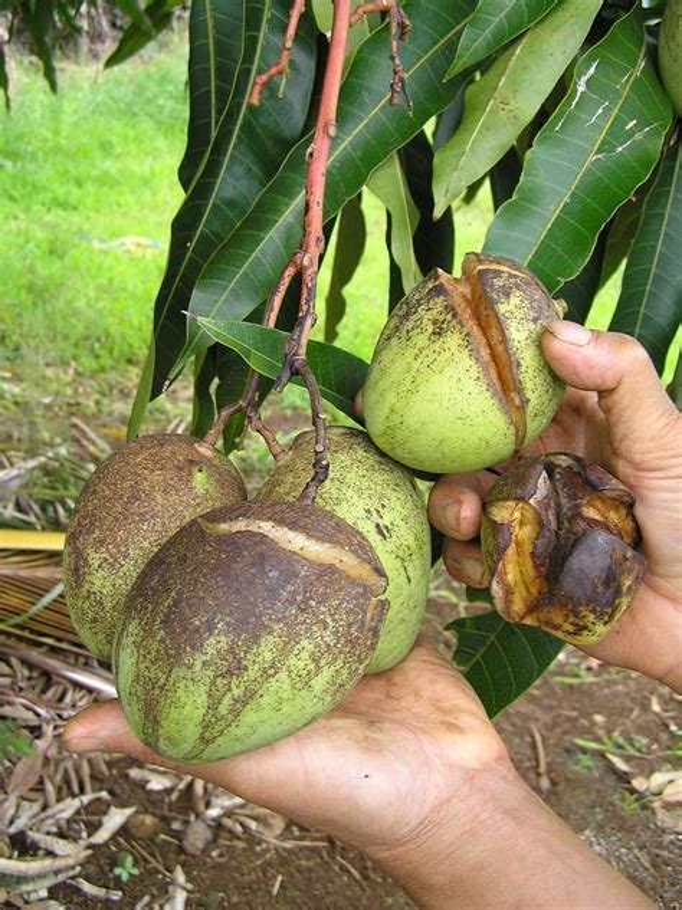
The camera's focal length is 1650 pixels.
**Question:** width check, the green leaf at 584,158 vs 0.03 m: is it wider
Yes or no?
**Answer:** yes

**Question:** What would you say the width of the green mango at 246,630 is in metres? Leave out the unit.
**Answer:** 0.101

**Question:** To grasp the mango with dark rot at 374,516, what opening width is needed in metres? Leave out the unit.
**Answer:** 0.085

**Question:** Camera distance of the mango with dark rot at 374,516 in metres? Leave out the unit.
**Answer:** 0.629

